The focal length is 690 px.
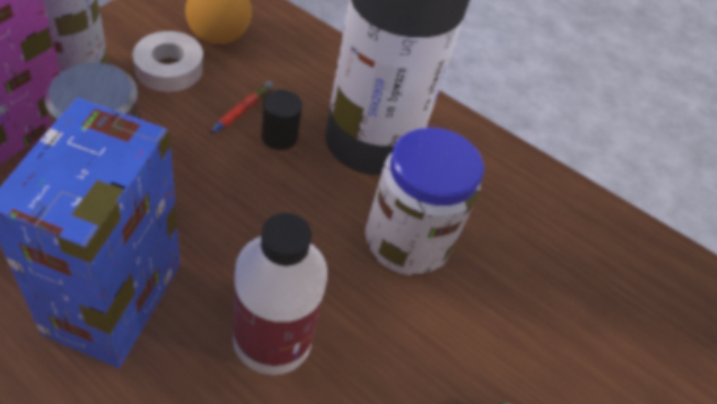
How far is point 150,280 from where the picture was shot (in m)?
0.475

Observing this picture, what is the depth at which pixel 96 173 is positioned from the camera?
1.254 feet

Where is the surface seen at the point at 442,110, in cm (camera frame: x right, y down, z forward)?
(7.9, -9.0, 69.3)

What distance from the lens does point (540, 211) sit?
632 millimetres

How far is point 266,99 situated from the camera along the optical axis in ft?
1.969

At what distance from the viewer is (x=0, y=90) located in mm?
521

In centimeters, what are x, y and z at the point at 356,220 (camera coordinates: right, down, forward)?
(-0.4, 1.6, 59.2)

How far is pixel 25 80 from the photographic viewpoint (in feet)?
1.766

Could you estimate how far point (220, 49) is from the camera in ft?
2.296

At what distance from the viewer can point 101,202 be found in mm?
371

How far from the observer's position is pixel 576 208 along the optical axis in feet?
2.102
